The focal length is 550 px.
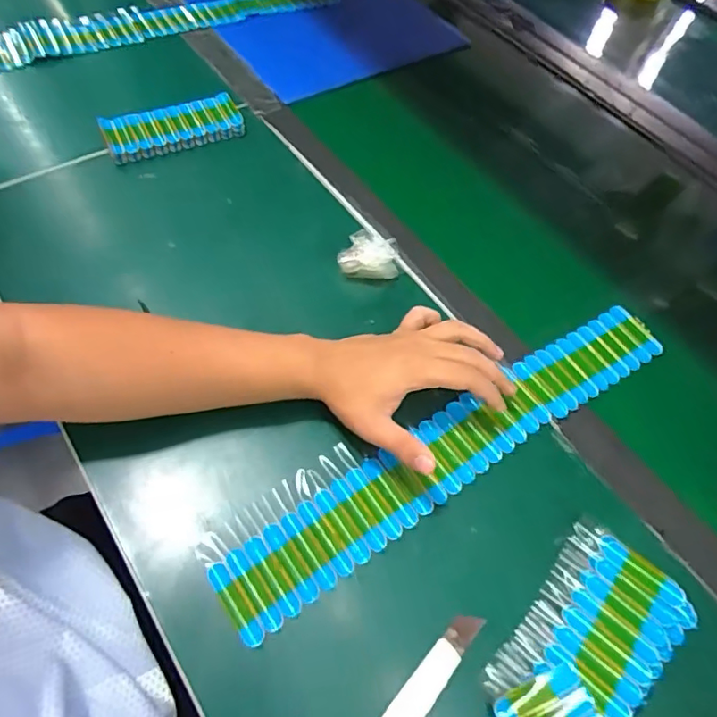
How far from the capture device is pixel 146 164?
61.2 centimetres

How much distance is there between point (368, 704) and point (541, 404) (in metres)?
0.28

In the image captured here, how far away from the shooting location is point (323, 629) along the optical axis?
0.40 m

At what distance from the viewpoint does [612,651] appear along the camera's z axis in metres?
0.40

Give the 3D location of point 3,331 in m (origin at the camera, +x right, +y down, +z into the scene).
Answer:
(-0.234, -0.018, 0.358)

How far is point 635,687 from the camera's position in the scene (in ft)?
1.27

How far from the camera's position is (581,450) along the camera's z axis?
48.7 cm

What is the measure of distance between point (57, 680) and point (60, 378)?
206 millimetres

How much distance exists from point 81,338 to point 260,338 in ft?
0.43

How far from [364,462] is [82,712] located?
0.26 meters

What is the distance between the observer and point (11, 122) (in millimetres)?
712

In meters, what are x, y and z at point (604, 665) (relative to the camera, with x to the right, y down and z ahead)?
(0.169, 0.211, 0.394)

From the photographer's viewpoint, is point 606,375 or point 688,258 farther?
point 688,258

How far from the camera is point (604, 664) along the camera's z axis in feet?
1.29

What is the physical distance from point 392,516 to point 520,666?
0.427 feet

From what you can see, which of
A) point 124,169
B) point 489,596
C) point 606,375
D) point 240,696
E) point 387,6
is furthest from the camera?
point 387,6

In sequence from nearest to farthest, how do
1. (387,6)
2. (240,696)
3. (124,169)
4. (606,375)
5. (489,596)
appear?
(240,696) < (489,596) < (606,375) < (124,169) < (387,6)

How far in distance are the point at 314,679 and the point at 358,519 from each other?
110mm

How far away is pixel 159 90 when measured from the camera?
0.70 meters

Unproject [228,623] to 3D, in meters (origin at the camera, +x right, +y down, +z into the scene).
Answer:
(-0.092, 0.185, 0.392)

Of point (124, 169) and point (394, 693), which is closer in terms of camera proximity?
point (394, 693)

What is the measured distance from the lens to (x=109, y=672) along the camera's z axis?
41.1cm

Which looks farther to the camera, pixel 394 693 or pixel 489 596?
pixel 489 596
